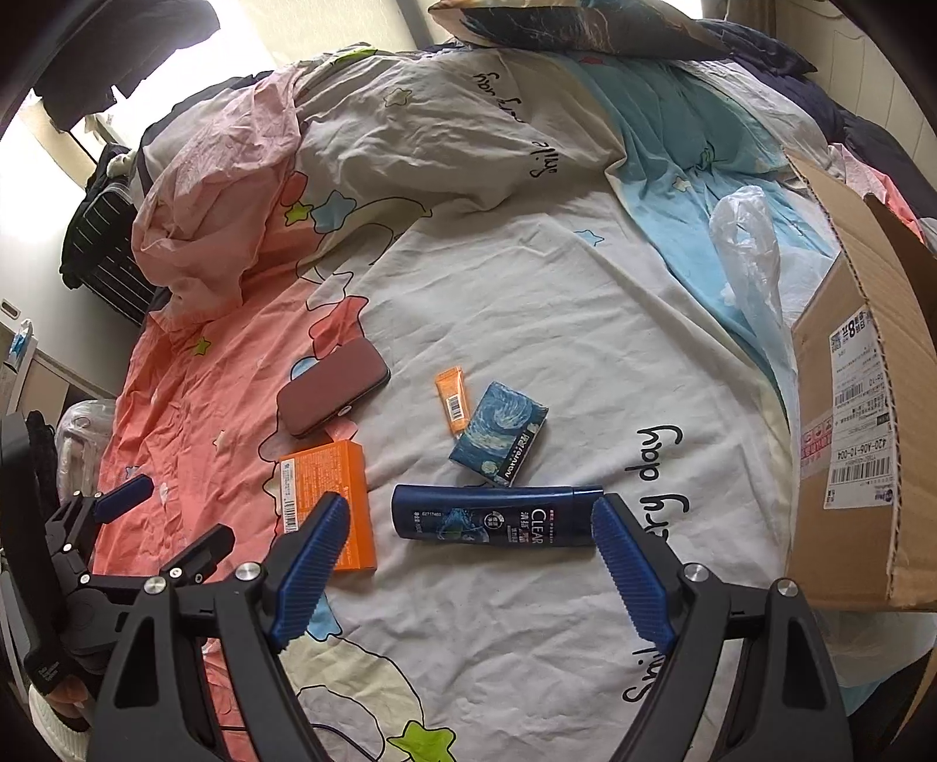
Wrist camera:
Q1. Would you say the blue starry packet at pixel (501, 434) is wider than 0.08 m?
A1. No

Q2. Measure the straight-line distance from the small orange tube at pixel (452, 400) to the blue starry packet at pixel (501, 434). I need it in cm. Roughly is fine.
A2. 6 cm

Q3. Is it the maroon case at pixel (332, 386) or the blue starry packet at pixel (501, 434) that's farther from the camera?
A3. The maroon case

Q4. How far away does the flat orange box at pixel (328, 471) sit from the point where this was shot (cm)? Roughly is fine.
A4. 26 cm

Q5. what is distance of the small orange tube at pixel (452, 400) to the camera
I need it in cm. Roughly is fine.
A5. 28 cm

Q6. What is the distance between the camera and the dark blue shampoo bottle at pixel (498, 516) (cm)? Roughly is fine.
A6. 21 cm

